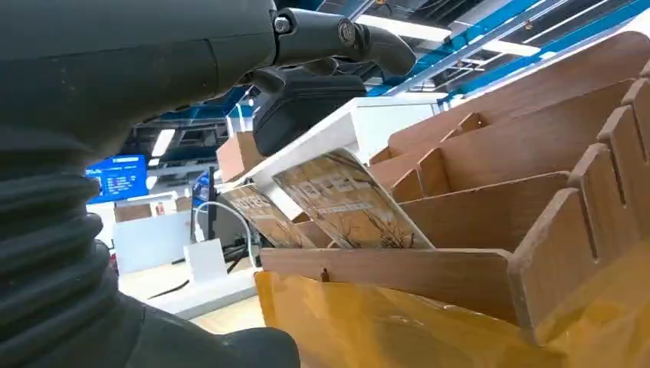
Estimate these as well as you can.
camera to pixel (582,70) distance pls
around 6.3 inches
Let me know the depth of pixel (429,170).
around 7.5 inches
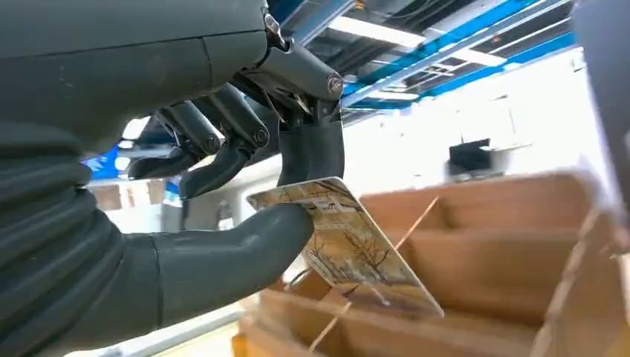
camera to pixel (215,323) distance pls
around 13.7 inches
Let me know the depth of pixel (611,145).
around 8.6 inches
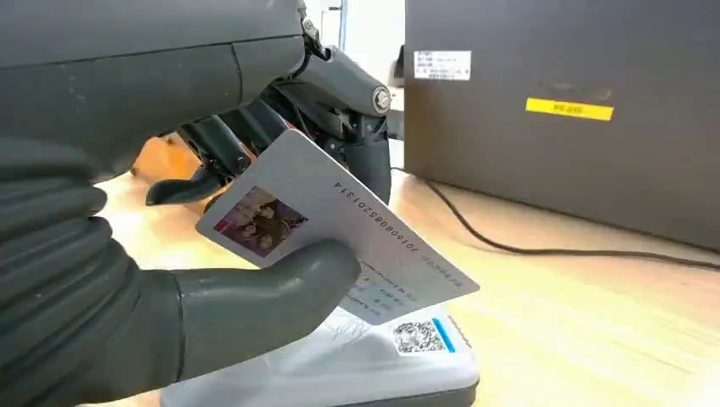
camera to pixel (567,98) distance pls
around 12.4 inches
